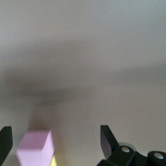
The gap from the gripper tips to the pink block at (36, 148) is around 16.4 cm.
